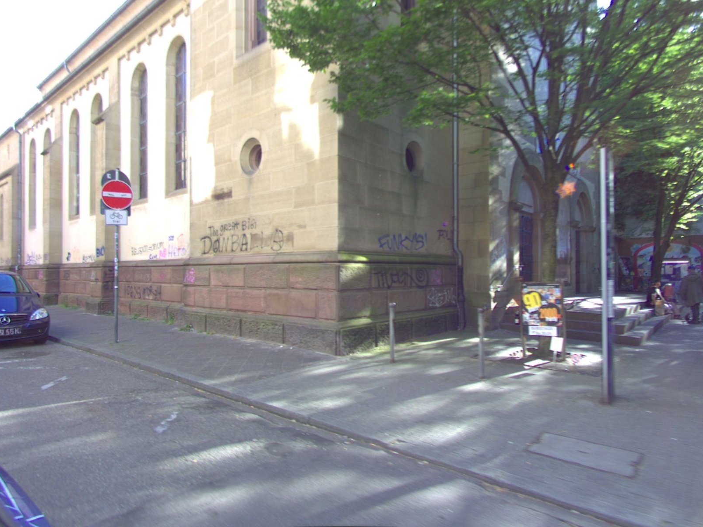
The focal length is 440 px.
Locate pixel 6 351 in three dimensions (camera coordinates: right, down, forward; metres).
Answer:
(-7.32, 1.82, 9.24)

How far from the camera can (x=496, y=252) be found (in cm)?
1050

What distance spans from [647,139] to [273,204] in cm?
694

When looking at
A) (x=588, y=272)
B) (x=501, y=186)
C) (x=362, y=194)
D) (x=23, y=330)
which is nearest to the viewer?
(x=362, y=194)

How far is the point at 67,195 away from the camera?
59.9 ft

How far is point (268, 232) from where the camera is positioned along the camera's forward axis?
884 cm

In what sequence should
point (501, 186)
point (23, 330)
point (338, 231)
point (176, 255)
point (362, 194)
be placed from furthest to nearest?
1. point (176, 255)
2. point (501, 186)
3. point (23, 330)
4. point (362, 194)
5. point (338, 231)

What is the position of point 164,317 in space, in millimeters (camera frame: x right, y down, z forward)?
(-5189, 1457, 12128)

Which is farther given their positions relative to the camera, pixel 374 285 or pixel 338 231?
pixel 374 285

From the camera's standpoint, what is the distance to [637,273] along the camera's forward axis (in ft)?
93.8

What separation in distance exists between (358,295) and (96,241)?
1138 centimetres

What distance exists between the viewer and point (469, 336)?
32.1 ft

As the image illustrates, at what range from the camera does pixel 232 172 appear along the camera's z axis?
963 cm

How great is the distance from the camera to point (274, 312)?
849 centimetres

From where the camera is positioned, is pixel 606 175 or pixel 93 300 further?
pixel 93 300

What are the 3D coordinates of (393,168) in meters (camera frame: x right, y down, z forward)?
(0.86, -1.88, 8.91)

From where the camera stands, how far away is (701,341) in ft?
30.9

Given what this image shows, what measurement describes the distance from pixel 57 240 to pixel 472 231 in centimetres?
1740

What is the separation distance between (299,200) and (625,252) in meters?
28.2

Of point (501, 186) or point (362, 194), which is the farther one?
point (501, 186)

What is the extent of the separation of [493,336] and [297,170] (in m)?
5.50

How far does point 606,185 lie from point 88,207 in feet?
57.8

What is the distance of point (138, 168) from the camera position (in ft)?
47.3
